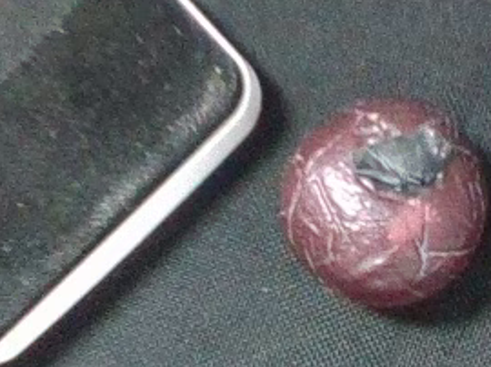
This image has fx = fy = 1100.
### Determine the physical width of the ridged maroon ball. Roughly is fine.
5 centimeters.

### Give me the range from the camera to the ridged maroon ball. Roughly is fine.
28 centimeters.

